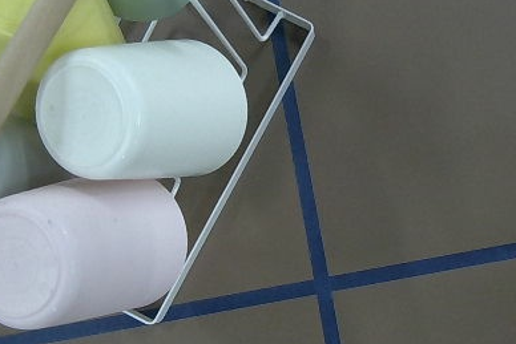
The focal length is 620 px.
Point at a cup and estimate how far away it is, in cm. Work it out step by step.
Position in the image: (72, 251)
Endpoints: (60, 183), (90, 317)
Size in pixels = √((90 - 60)² + (317 - 183)²) = 137 px
Physical size ≈ 6.1 cm
Depth = focal length · physical size / size in pixels = 620 · 6.1 / 137 = 27.6 cm
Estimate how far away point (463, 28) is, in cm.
42.7
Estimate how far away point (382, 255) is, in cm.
40.9
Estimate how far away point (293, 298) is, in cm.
40.7
